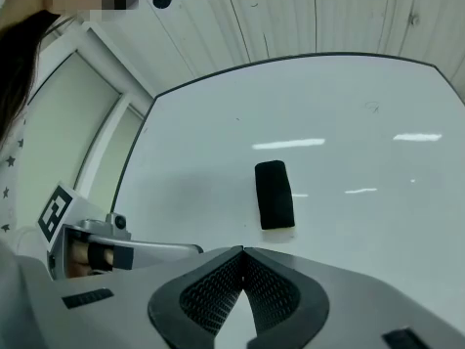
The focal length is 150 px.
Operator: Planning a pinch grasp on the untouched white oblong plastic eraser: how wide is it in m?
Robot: Not found.
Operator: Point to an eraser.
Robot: (274,195)
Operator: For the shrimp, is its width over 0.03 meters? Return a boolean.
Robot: Shrimp not visible.
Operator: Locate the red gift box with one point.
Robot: No red gift box in view.
